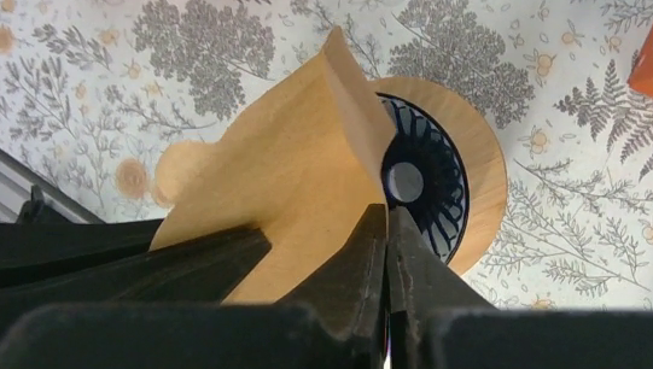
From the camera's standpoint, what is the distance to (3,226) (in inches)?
5.20

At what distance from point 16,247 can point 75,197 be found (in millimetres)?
473

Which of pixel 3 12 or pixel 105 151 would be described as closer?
pixel 105 151

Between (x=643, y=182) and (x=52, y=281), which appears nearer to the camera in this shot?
(x=52, y=281)

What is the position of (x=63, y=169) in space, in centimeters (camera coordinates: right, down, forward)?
(-26.8, -1.7, 57.2)

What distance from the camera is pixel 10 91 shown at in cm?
59.2

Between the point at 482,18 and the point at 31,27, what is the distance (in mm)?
465

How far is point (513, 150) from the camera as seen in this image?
0.39 meters

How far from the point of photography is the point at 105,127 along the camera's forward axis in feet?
1.79

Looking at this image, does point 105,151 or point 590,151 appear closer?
point 590,151

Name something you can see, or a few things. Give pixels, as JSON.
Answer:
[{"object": "dripper", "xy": [442, 175]}]

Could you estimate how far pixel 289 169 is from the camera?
153 millimetres

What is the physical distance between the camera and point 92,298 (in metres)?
0.13

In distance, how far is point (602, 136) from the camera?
367 millimetres

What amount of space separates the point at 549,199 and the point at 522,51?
0.384 ft

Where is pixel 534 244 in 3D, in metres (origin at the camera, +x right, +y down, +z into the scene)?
(0.162, 0.047, 0.395)

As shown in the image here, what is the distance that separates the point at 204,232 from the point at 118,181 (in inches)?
16.61

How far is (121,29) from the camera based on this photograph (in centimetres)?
52.9
